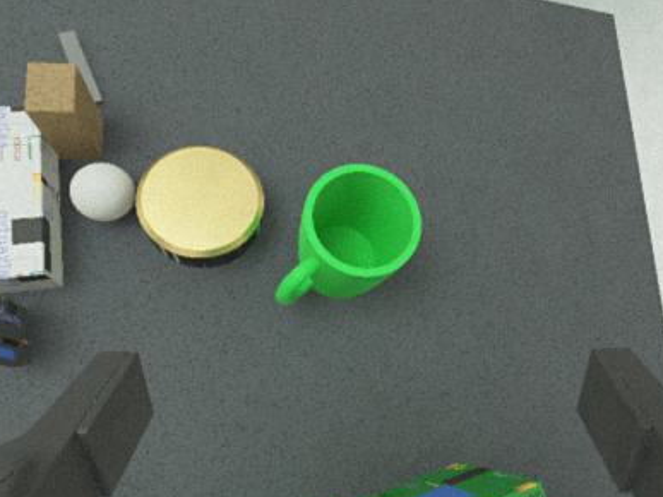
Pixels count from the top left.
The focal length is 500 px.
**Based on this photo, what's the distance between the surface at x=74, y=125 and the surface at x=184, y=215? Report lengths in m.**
0.09

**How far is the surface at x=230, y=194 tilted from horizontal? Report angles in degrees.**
0

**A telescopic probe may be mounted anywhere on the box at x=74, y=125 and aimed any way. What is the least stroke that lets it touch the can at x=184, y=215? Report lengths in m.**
0.04

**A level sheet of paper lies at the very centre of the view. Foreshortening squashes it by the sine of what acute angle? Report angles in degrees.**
70

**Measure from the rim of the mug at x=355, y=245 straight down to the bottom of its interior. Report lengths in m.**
0.09

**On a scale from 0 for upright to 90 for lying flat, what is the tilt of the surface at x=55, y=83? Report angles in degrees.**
90

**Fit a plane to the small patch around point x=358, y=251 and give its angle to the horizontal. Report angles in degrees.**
0

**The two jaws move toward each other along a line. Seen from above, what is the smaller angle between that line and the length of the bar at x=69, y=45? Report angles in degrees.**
64

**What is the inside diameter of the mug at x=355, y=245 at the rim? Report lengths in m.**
0.06

